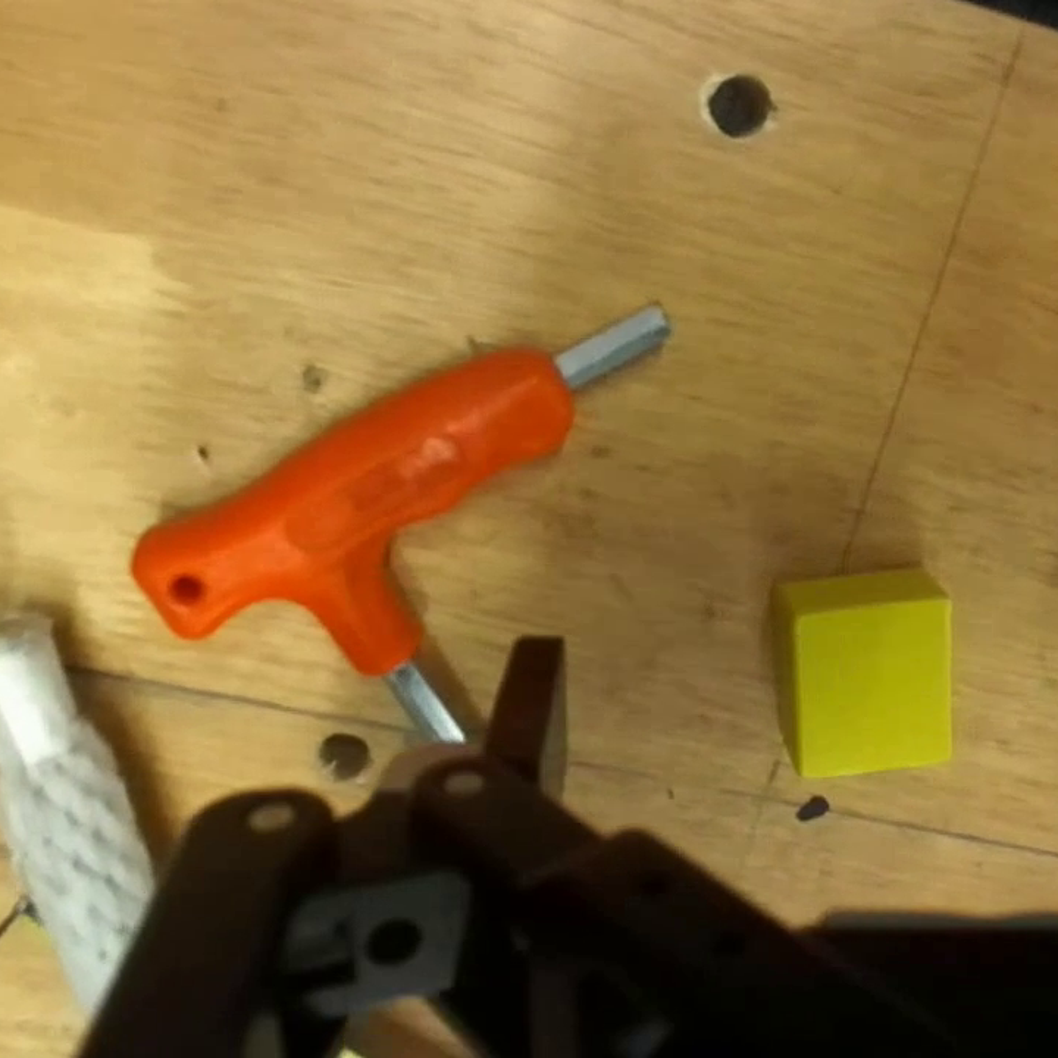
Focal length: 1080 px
Can I get the width of the small plain yellow block?
2.9 cm
